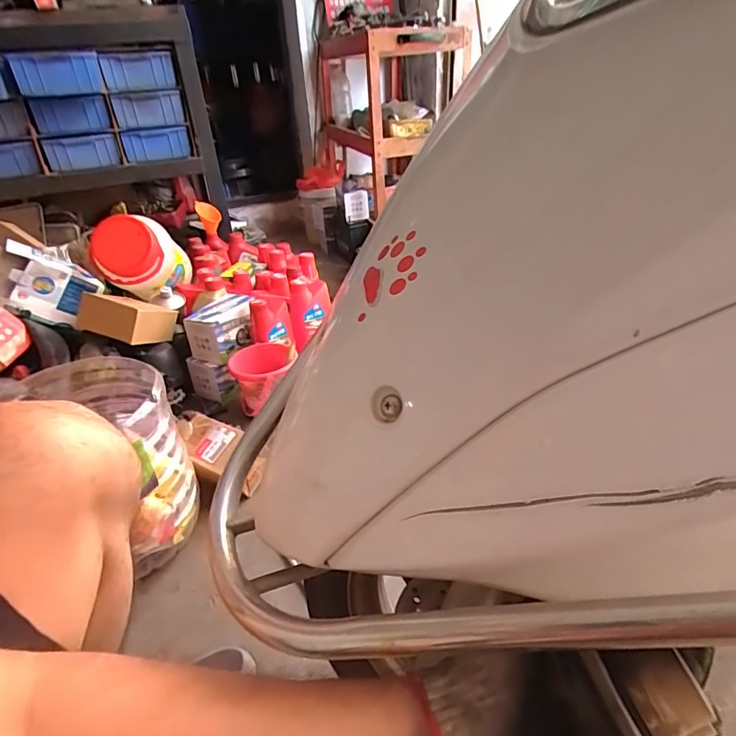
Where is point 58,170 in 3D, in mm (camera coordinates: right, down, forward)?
(-966, -615, 1486)

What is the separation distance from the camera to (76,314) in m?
1.067

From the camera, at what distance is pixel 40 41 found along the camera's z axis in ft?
4.125

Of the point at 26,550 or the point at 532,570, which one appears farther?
the point at 26,550

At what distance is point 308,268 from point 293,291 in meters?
0.183

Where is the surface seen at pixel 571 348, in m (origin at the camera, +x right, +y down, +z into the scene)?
(0.086, -0.008, 0.201)

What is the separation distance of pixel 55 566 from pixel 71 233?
3.612 ft

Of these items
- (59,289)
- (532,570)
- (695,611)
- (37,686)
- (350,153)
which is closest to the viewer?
(695,611)

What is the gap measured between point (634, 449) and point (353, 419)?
128 mm

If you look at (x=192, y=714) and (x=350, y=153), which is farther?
(x=350, y=153)

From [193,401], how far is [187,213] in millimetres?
1241

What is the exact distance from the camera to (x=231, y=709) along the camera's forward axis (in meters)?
0.262

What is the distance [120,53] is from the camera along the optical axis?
137.2 centimetres

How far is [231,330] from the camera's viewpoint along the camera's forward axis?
112.0 centimetres

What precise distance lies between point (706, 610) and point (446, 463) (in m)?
0.114

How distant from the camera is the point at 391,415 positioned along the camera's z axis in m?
0.240

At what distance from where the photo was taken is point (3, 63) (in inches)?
46.58

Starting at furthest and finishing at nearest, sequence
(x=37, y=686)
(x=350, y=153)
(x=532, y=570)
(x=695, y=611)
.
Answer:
(x=350, y=153)
(x=37, y=686)
(x=532, y=570)
(x=695, y=611)

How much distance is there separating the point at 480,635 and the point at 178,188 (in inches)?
86.88

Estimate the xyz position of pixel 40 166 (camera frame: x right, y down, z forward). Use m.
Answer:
(-0.999, -0.613, 1.452)

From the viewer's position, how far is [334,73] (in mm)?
2176

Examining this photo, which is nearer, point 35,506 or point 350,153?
point 35,506

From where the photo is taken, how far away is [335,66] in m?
2.136
